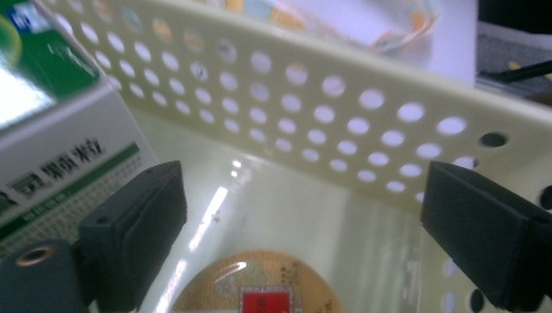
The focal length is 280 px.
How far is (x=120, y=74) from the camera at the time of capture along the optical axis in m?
0.15

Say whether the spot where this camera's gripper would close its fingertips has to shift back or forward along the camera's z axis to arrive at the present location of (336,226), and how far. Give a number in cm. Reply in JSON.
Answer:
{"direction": "forward", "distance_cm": 3.8}

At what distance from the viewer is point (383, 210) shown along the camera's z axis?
156 mm

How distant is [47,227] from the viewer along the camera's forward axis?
0.350 feet

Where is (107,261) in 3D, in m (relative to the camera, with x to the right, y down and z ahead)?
(-0.036, 0.022, 0.059)

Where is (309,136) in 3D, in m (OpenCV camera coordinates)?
(0.016, -0.010, 0.136)

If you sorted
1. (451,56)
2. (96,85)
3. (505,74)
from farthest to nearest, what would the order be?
(505,74), (451,56), (96,85)

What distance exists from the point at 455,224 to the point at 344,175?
0.07 meters

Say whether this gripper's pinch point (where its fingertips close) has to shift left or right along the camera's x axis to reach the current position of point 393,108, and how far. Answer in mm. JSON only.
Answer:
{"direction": "right", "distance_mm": 35}

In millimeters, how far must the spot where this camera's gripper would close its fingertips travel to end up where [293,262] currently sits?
37

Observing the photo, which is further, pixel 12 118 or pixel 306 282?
pixel 306 282

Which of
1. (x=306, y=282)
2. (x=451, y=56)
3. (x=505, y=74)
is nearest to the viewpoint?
(x=306, y=282)

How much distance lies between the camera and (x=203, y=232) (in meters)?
0.14

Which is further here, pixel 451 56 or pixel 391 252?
pixel 451 56

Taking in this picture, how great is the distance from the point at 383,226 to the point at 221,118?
10.4 cm

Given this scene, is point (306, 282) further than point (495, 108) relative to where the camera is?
Yes

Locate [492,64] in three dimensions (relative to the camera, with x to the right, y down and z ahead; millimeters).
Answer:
(903, -384, 1168)

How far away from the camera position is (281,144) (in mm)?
149

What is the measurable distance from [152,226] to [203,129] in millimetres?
100

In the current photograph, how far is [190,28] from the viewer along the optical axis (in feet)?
0.36

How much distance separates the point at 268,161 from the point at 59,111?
10.3cm

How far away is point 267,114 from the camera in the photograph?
0.440 feet

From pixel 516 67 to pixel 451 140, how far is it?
4.806ft

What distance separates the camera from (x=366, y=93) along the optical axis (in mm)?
105

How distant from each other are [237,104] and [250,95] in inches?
0.44

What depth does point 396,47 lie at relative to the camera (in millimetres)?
231

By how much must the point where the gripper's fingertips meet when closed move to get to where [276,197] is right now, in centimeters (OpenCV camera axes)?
(-0.9, 1.5, 4.3)
